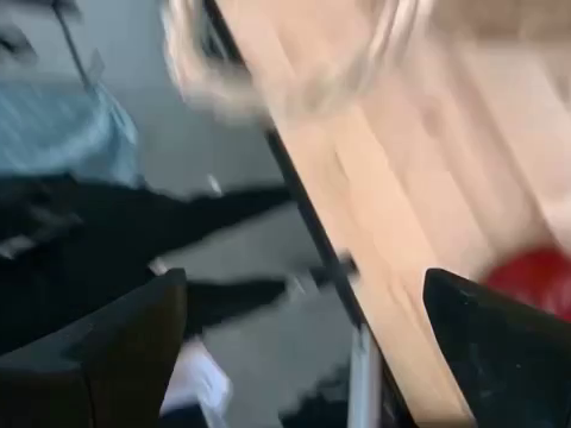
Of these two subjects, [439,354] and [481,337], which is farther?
[439,354]

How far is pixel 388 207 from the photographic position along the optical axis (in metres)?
0.382

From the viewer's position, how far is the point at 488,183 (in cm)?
32.2

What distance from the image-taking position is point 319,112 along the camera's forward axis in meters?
0.414

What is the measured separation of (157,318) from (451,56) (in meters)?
0.331

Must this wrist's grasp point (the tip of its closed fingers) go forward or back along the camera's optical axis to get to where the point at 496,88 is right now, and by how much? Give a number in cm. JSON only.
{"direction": "forward", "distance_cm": 19.7}

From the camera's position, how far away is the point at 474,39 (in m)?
0.310

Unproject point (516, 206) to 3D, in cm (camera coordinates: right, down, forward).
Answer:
(18.5, -0.6, 31.1)

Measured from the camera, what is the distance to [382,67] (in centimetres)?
36.1

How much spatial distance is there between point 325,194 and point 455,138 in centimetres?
14.5

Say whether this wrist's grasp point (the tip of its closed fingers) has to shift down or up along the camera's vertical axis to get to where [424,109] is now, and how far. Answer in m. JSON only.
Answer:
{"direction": "up", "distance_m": 0.111}

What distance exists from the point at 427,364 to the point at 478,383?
0.333 metres

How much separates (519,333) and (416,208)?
302 millimetres

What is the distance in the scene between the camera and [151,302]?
0.079 metres

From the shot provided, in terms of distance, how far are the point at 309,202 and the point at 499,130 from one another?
0.202 meters

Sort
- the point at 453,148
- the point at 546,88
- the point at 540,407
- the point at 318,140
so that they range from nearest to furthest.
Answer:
the point at 540,407, the point at 546,88, the point at 453,148, the point at 318,140

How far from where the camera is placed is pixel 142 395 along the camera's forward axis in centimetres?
7.4

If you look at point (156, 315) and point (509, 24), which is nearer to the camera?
point (156, 315)

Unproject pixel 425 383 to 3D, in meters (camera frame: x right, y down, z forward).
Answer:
(0.141, 0.171, 0.389)

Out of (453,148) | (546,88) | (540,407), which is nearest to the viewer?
(540,407)

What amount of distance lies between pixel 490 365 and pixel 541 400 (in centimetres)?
1.3

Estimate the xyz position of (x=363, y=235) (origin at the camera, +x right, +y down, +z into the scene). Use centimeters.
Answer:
(8.1, 2.3, 40.5)

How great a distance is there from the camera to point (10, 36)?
0.555 metres

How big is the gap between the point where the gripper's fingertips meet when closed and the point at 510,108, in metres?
0.275

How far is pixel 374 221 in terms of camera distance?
15.56 inches

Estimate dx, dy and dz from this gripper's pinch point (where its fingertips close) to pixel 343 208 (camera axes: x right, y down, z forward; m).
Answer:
(0.054, -0.025, 0.307)

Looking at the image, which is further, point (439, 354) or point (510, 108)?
point (439, 354)
